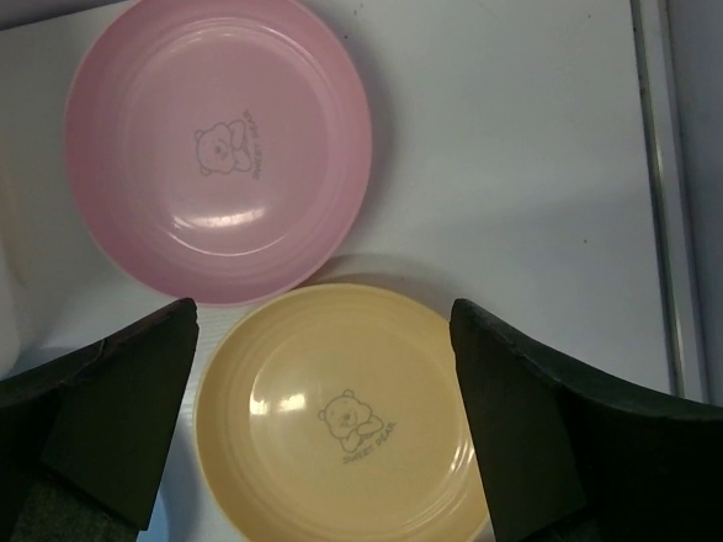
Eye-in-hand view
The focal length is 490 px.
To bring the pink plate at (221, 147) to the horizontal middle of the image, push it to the right.
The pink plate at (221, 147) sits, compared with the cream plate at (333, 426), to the left in the photo.
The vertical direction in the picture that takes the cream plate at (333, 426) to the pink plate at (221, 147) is up.
